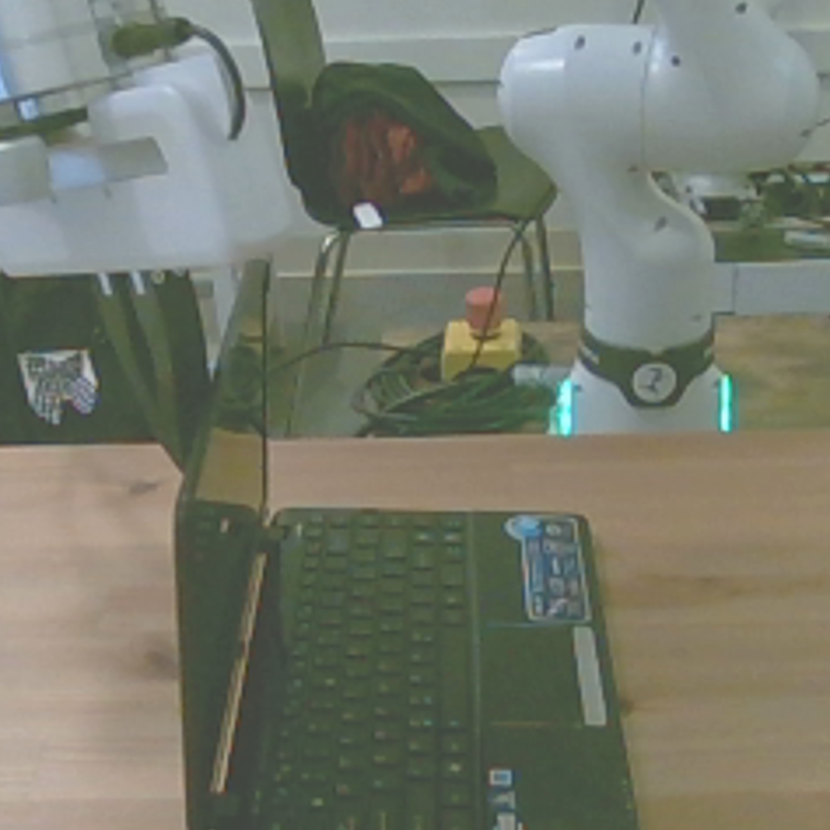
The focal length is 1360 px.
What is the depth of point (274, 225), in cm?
54.7
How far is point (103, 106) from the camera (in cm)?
55.2
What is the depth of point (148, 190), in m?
0.555
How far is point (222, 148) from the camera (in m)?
0.528
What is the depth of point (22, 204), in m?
0.627
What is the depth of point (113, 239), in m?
0.587
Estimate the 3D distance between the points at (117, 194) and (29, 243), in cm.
8.6
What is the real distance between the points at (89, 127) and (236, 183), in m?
0.081
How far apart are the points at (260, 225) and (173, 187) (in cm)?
3.9
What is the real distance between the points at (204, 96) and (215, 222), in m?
0.047
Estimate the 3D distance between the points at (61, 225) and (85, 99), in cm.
7.0
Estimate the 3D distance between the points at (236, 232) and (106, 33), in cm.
10.0
